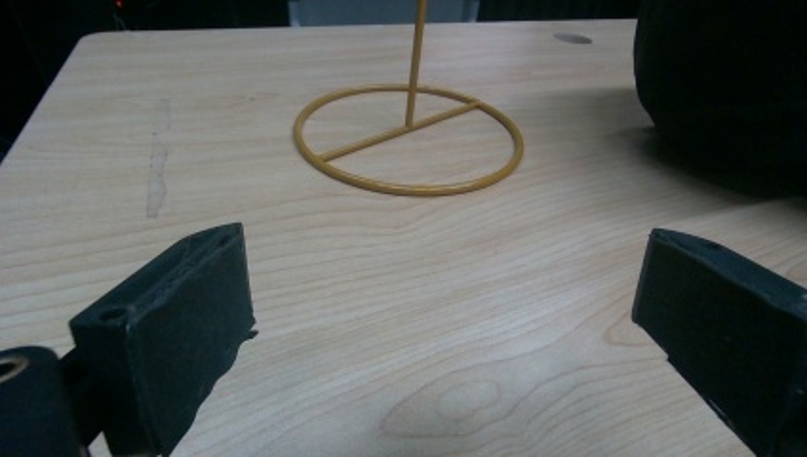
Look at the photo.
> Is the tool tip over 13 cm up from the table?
No
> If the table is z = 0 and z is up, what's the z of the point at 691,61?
Approximately 7.0 cm
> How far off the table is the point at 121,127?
Approximately 0.0 cm
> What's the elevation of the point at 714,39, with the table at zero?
Approximately 8.4 cm
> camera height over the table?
Approximately 13.5 cm
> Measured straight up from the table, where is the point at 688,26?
Approximately 8.7 cm
